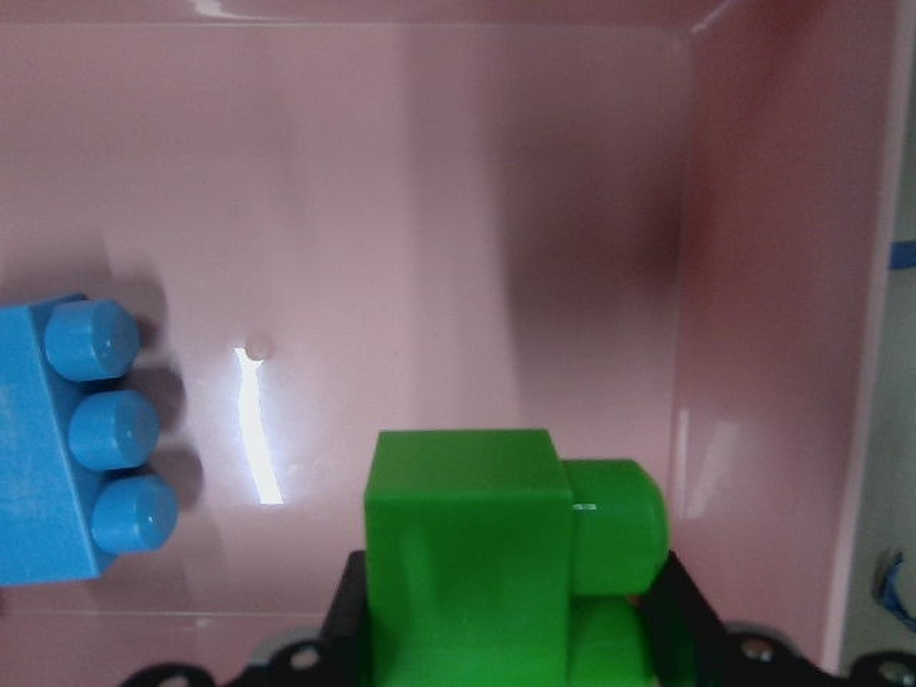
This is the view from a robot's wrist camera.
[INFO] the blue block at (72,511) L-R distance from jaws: 138 mm to the left.
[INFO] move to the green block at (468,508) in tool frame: 11 mm to the left, then 33 mm up, then 37 mm back.
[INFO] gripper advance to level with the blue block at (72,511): 55 mm.
